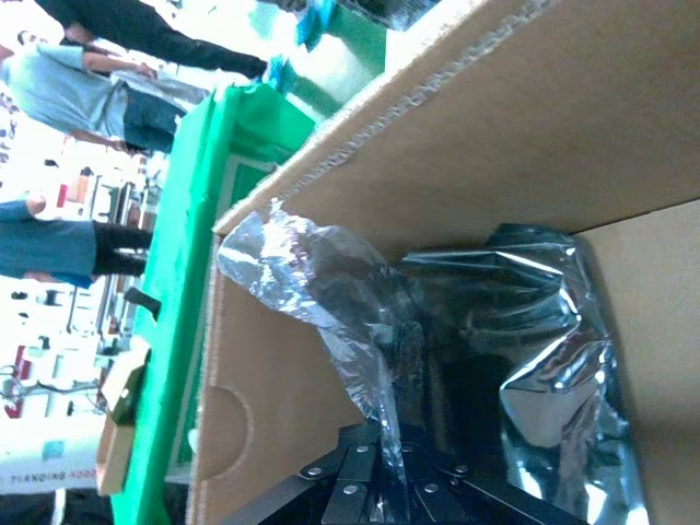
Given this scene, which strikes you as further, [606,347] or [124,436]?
[124,436]

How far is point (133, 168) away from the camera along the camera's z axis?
6.300 meters

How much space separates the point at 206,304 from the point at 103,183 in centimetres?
614.6

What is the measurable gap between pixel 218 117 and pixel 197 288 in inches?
15.91

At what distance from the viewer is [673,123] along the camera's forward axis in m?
0.137

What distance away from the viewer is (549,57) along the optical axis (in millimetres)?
113

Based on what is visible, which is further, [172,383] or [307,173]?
[172,383]

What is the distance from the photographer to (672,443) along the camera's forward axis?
18.7 cm

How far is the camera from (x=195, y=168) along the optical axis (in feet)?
3.423

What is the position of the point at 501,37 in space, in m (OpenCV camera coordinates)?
(0.039, -0.057, 0.108)

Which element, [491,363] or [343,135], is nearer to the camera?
[343,135]

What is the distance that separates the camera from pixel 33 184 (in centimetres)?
571.9

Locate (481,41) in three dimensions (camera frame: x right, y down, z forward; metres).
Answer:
(0.035, -0.058, 0.112)

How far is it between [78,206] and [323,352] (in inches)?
272.10

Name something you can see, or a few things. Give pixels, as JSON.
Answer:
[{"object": "packaging", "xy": [317, 272]}]

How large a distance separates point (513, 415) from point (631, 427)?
0.175 feet

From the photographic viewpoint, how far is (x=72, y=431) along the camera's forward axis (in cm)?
185.3

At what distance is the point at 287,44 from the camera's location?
272.3 cm
